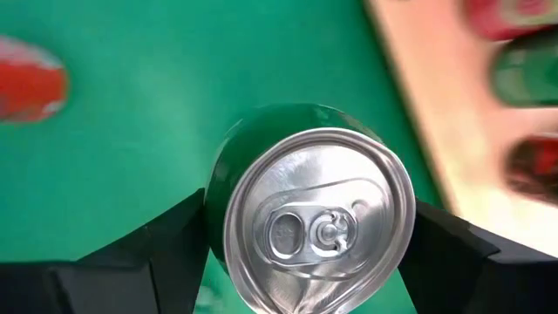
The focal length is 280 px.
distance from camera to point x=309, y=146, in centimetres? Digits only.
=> 7.2
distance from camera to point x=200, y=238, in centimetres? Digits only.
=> 8.7
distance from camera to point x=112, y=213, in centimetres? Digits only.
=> 27.7
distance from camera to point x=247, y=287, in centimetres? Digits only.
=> 7.3
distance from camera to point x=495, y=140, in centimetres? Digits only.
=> 27.1
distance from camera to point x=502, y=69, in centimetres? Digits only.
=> 24.2
